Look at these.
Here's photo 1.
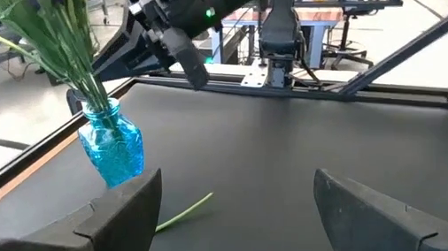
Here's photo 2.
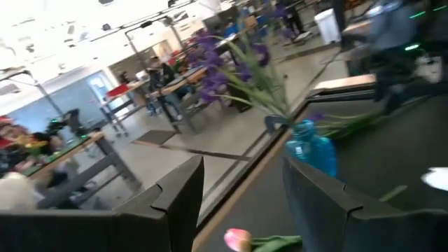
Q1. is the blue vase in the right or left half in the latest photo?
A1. right

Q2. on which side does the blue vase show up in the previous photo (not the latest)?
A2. left

